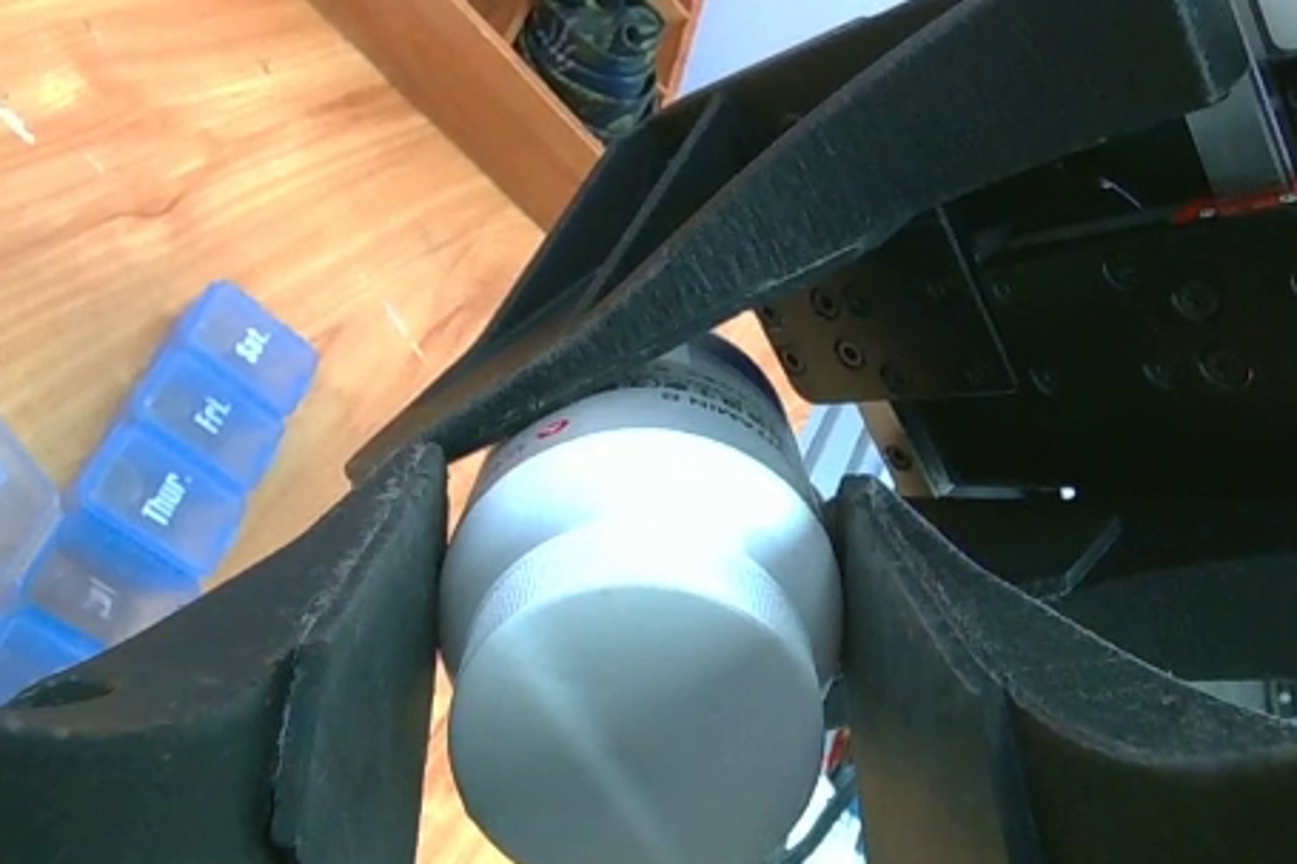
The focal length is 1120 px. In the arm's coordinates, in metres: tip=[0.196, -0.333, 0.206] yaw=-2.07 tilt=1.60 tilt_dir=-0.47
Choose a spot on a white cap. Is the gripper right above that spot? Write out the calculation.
White cap: pixel (634, 734)
Going straight down, the gripper lands at: (661, 490)
Offset right in the picture: about -0.011 m
Offset up in the picture: about -0.040 m
Picture right, in the arm's axes = (cos(yaw), sin(yaw)) = (cos(-2.07), sin(-2.07)) = (-0.479, -0.878)
Picture up, in the arm's axes = (-sin(yaw), cos(yaw)) = (0.878, -0.479)
Move = offset right * picture right + offset up * picture up = -0.011 * (-0.479, -0.878) + (-0.040) * (0.878, -0.479) = (-0.030, 0.029) m
New position = tip + move = (0.196, -0.333) + (-0.030, 0.029) = (0.166, -0.304) m
Length of the move = sqrt((-0.030)^2 + 0.029^2) = 0.042 m
Lined up (within 0.02 m)? 0.042 >= 0.02, so no
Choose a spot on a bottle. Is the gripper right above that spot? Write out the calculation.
Bottle: pixel (639, 577)
Going straight down, the gripper lands at: (661, 490)
Offset right in the picture: about -0.022 m
Offset up in the picture: about -0.031 m
Picture right, in the arm's axes = (cos(yaw), sin(yaw)) = (cos(-2.07), sin(-2.07)) = (-0.479, -0.878)
Picture up, in the arm's axes = (-sin(yaw), cos(yaw)) = (0.878, -0.479)
Move = offset right * picture right + offset up * picture up = -0.022 * (-0.479, -0.878) + (-0.031) * (0.878, -0.479) = (-0.017, 0.034) m
New position = tip + move = (0.196, -0.333) + (-0.017, 0.034) = (0.179, -0.299) m
Length of the move = sqrt((-0.017)^2 + 0.034^2) = 0.038 m
Lined up (within 0.02 m)? 0.038 >= 0.02, so no
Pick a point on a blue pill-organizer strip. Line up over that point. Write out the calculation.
Blue pill-organizer strip: pixel (89, 568)
Going straight down, the gripper lands at: (661, 490)
Offset right in the picture: about -0.010 m
Offset up in the picture: about 0.054 m (measured in the arm's xy plane; from this camera angle, the point appears below the landing spot)
Picture right, in the arm's axes = (cos(yaw), sin(yaw)) = (cos(-2.07), sin(-2.07)) = (-0.479, -0.878)
Picture up, in the arm's axes = (-sin(yaw), cos(yaw)) = (0.878, -0.479)
Move = offset right * picture right + offset up * picture up = -0.010 * (-0.479, -0.878) + 0.054 * (0.878, -0.479) = (0.052, -0.017) m
New position = tip + move = (0.196, -0.333) + (0.052, -0.017) = (0.248, -0.350) m
Length of the move = sqrt(0.052^2 + (-0.017)^2) = 0.055 m
Lined up already (within 0.02 m)? 0.055 >= 0.02, so no
